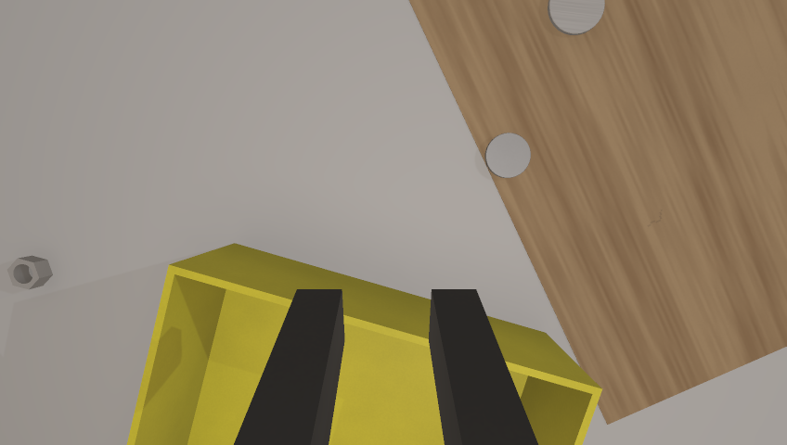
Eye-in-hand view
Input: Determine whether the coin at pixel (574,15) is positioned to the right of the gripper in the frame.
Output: Yes.
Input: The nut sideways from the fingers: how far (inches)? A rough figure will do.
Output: 7 inches to the left.
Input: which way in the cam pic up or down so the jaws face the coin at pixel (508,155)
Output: Up.
